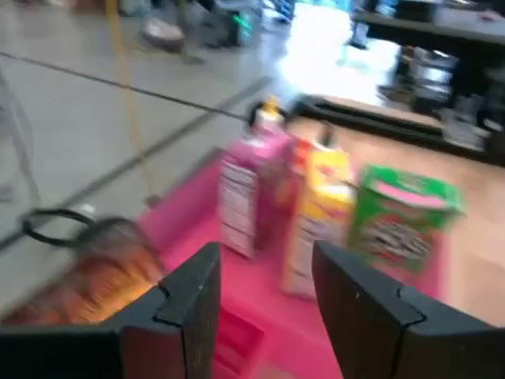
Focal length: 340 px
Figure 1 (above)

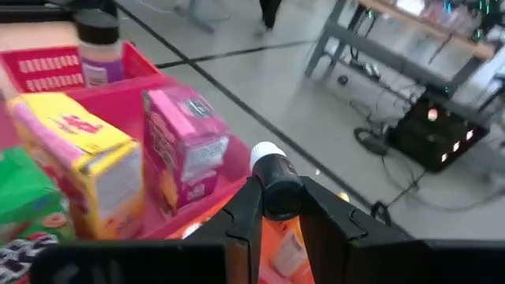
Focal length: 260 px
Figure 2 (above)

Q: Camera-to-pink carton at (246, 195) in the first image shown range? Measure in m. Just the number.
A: 0.32
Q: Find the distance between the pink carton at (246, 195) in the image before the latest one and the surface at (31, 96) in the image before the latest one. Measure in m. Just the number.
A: 3.10
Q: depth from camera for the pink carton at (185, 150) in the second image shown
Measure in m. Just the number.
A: 0.18
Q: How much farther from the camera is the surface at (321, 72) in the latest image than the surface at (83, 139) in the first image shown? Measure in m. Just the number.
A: 0.59
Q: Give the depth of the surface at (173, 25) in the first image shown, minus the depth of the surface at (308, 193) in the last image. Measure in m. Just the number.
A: 4.22
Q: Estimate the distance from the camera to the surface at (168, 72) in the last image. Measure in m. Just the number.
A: 2.00
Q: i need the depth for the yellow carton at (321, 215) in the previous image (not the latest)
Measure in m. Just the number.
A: 0.27
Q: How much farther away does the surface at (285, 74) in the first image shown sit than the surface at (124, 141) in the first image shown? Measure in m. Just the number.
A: 1.55
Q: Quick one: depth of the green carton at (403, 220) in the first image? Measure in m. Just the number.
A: 0.29
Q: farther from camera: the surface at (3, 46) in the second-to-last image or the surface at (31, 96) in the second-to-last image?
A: surface at (3, 46) in the second-to-last image
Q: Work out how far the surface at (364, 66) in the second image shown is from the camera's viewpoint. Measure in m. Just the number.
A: 2.49
